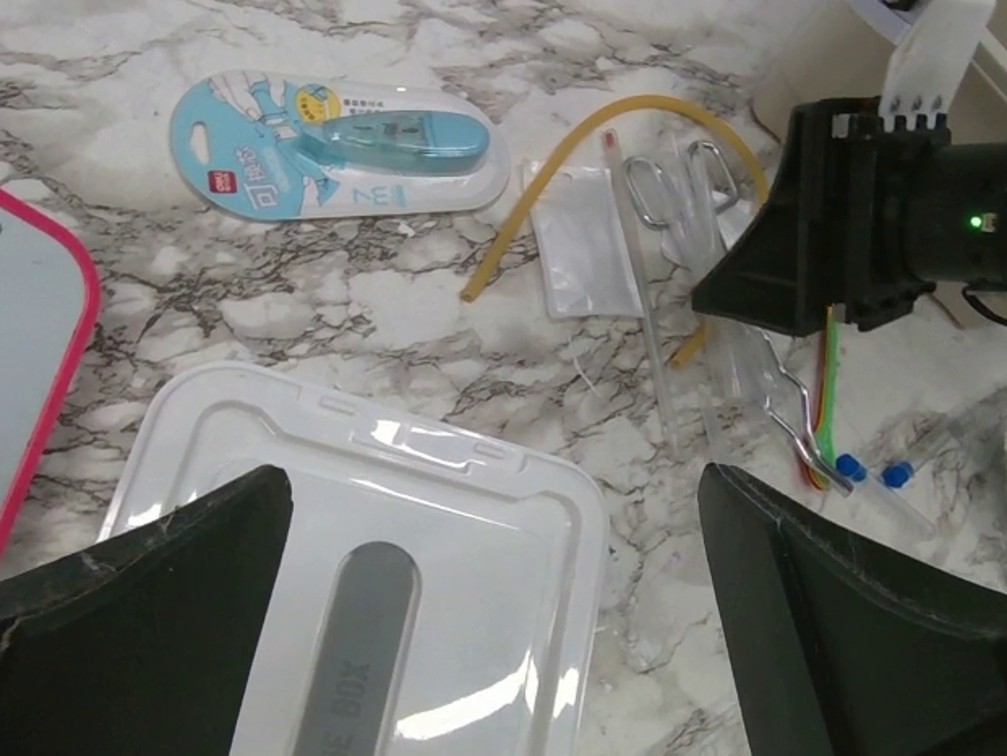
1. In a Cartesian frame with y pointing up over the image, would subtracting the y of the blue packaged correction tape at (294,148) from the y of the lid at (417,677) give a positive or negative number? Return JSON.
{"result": "negative"}
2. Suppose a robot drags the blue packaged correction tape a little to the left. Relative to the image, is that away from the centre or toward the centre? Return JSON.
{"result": "away from the centre"}
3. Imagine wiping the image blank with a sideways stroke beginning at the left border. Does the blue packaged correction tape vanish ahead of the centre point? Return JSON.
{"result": "yes"}
